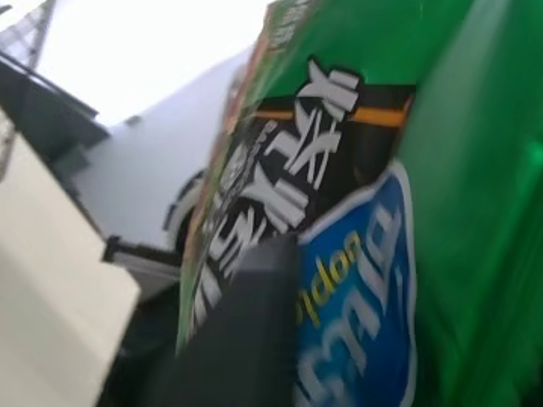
Pick the nearer of pixel (330, 70) and pixel (291, 332).
Pixel (291, 332)
Let me know the depth of pixel (74, 395). Give it in centimeters.
Approximately 47.3 cm
What's the straight distance from pixel (291, 332) over to pixel (46, 205) in centimeters?
Approximately 67.6 cm
